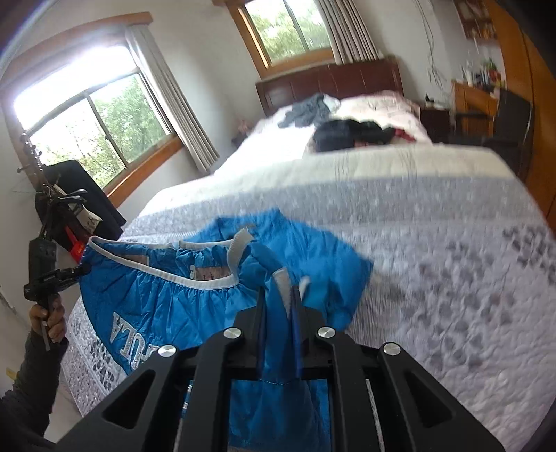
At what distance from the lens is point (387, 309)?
22.6cm

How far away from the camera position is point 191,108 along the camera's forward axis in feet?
6.641

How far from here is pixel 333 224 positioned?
0.365 metres

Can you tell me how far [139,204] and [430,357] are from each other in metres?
2.094

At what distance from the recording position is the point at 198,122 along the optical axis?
1.994m

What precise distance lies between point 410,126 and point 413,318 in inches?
63.46

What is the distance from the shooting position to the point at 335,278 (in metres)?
0.258

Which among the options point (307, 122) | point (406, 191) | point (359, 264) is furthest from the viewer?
point (307, 122)

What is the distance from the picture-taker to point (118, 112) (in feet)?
4.464

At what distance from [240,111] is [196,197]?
267.8cm

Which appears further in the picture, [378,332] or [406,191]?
[406,191]

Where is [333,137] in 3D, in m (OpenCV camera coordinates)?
(0.186, -0.336, 0.651)

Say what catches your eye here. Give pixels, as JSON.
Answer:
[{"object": "blue puffer jacket", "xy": [146, 298]}]

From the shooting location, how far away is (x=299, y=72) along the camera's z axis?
6.625 ft

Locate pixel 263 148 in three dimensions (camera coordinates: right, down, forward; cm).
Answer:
(-13.0, -75.9, 172.5)

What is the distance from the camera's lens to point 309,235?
352 mm

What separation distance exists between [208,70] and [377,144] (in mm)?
2729

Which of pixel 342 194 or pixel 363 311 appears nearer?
pixel 363 311
